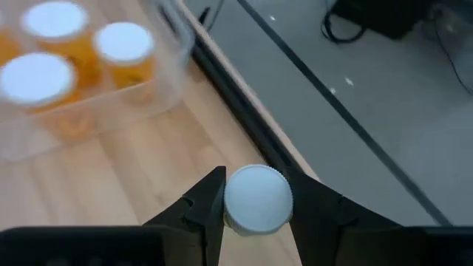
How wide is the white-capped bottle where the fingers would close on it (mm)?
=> roughly 25 millimeters
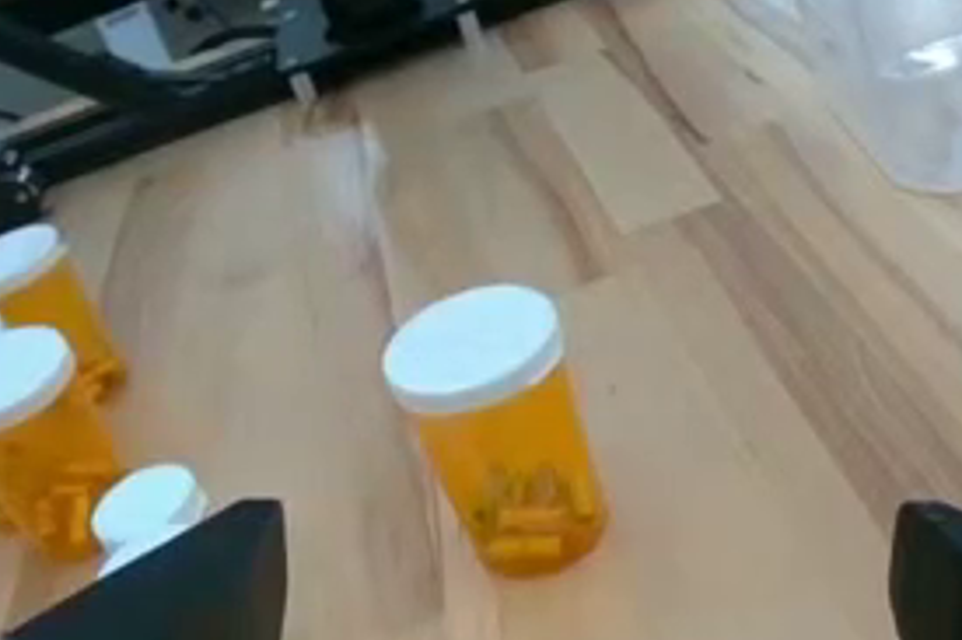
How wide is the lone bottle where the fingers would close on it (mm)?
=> roughly 39 millimeters
